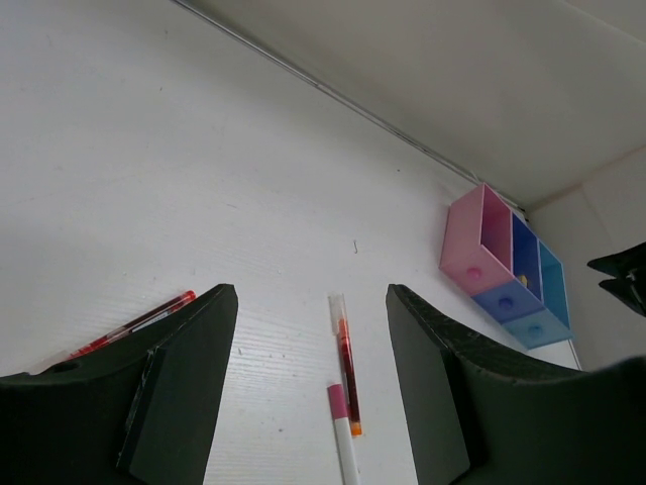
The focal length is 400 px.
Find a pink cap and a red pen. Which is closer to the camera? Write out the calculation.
Pink cap: pixel (335, 391), depth: about 37.0 cm
Red pen: pixel (337, 302), depth: about 42.7 cm
Comparison: 37.0 < 42.7
Closer to the camera: pink cap
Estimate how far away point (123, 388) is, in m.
0.07
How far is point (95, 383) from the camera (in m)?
0.06
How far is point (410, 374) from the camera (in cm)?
10.9
